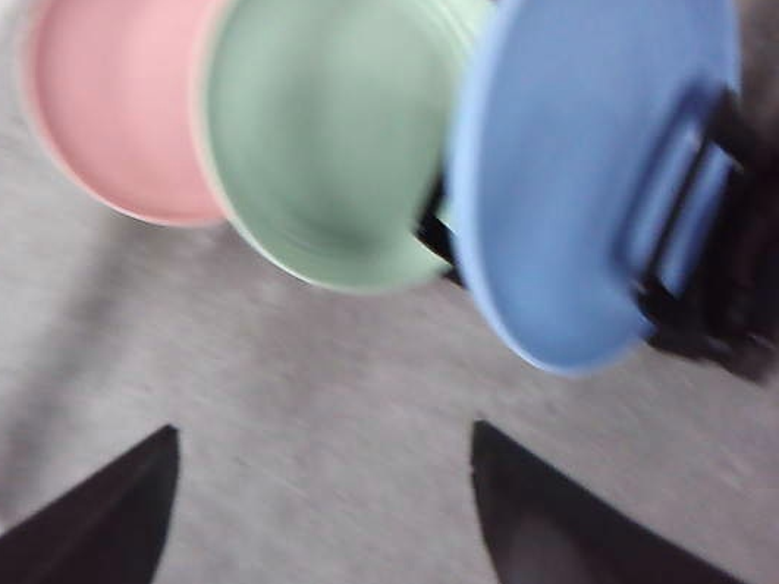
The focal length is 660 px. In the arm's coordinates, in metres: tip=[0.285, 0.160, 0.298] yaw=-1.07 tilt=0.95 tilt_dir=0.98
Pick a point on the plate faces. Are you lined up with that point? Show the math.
Plate faces: pixel (346, 104)
Where the gripper would land if lowered vertically: (610, 544)
Error right in the image ~ -0.089 m
Error up in the image ~ 0.240 m
Image right, in the arm's axes = (cos(yaw), sin(yaw)) = (cos(-1.07), sin(-1.07)) = (0.480, -0.877)
Image up, in the arm's axes = (-sin(yaw), cos(yaw)) = (0.877, 0.480)
Move = error right * image right + error up * image up = -0.089 * (0.480, -0.877) + 0.240 * (0.877, 0.480) = (0.168, 0.193) m
Goal = tip + move = (0.285, 0.160) + (0.168, 0.193) = (0.453, 0.353) m
Distance to move = sqrt(0.168**2 + 0.193**2) = 0.256 m
Lined up (within 0.02 m)? 0.256 >= 0.02, so no
